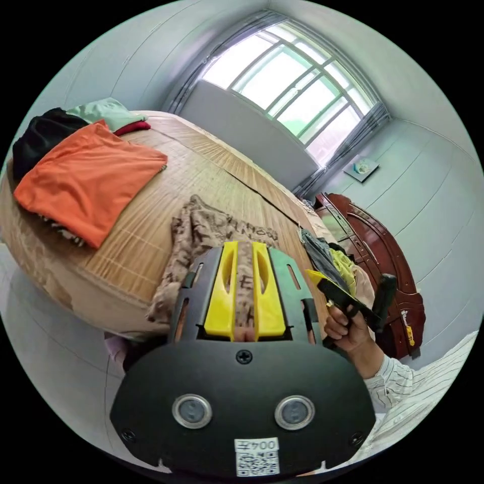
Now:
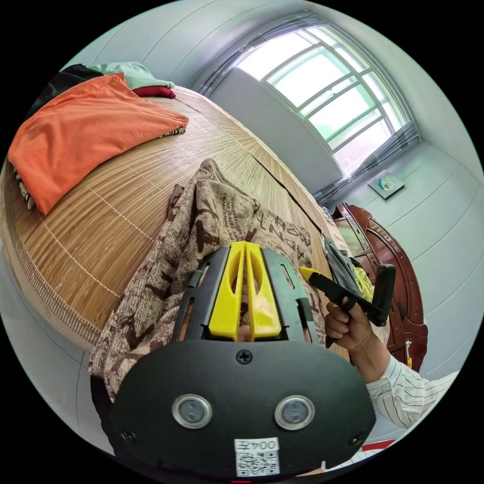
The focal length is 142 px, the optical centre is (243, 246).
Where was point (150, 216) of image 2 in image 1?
[162, 240]
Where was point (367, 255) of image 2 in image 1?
[350, 238]
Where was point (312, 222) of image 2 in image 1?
[288, 217]
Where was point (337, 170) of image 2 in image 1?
[312, 162]
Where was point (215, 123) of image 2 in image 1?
[189, 147]
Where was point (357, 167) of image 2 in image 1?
[330, 156]
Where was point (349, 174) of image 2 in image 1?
[324, 164]
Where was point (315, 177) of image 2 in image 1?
[293, 172]
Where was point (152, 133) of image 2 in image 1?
[146, 179]
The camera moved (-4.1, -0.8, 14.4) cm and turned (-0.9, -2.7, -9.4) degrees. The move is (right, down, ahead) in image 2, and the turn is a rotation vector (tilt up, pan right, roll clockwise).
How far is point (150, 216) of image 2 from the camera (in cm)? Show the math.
Same point in image 1: (162, 240)
Lens distortion: too large to triangulate
Estimated depth ~ 17.2 cm
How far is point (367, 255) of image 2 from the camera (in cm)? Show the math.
Same point in image 1: (350, 238)
Lens distortion: too large to triangulate
Estimated depth ~ 135.2 cm
